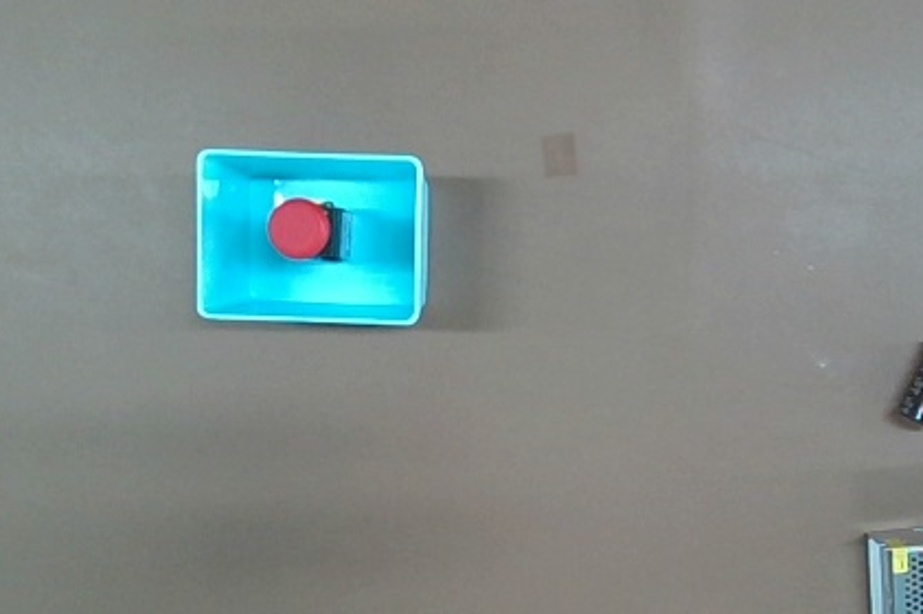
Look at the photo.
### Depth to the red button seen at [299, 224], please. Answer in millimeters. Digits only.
531

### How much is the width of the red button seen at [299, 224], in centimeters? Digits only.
3.8

